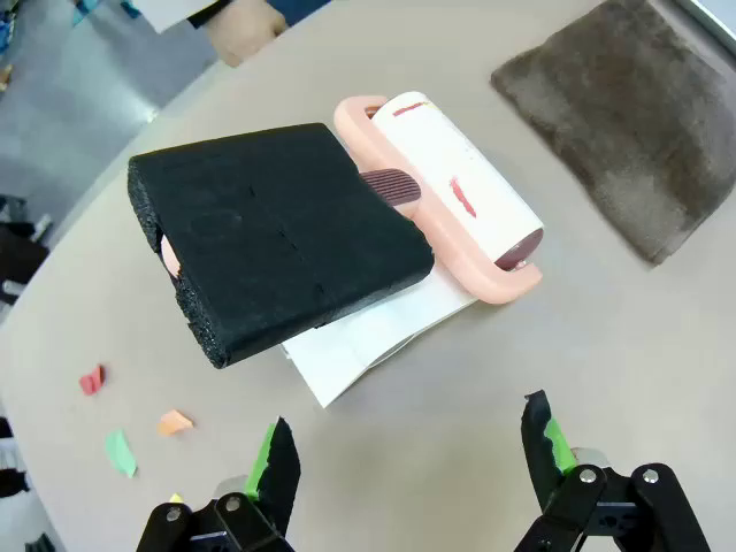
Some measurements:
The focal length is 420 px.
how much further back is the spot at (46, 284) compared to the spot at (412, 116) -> Roughly 106 millimetres farther from the camera.
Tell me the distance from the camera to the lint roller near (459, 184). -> I'd say 191 millimetres.
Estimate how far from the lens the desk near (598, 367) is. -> The desk near (598, 367) sits about 218 millimetres away.
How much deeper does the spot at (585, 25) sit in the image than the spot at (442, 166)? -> The gap is 49 millimetres.
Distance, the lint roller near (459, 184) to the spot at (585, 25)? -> ~199 millimetres
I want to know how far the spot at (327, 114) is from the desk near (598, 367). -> ~245 millimetres
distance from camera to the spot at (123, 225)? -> 300 millimetres, roughly.
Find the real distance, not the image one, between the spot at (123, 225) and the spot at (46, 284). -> I'd say 113 millimetres.
